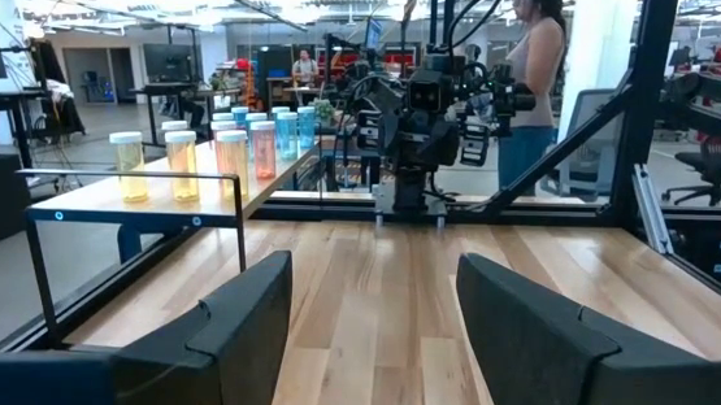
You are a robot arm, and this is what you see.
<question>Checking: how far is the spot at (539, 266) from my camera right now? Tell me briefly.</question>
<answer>Somewhere near 58.8 cm.</answer>
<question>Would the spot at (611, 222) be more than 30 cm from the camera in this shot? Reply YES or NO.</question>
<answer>YES.</answer>
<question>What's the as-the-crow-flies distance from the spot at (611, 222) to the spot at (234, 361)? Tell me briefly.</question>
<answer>Close to 80.4 cm.</answer>
